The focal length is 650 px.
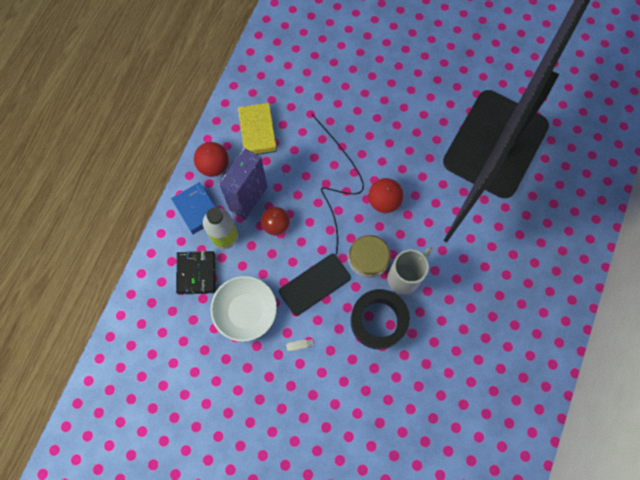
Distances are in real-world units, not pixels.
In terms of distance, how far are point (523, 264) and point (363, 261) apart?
338 millimetres

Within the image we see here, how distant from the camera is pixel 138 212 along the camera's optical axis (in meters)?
2.085

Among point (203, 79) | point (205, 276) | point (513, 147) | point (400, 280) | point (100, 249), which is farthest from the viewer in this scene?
point (203, 79)

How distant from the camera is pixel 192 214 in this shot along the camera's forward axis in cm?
134.0

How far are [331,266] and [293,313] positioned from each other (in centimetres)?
12.5

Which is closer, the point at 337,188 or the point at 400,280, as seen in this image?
the point at 400,280

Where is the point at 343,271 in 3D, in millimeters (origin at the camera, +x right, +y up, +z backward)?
(48, -65, -1330)

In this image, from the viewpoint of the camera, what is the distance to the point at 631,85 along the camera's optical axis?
146.0cm

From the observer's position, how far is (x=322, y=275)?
4.355ft

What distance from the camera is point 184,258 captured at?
131.6cm

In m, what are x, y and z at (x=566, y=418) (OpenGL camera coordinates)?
(0.481, -0.348, -1.259)

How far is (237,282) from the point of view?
130.2 centimetres

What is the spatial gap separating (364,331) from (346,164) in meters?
0.374

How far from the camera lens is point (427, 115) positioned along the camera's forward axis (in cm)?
143.7

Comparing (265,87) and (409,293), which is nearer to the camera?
(409,293)

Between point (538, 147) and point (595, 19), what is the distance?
369 mm

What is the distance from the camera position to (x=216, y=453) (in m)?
1.239
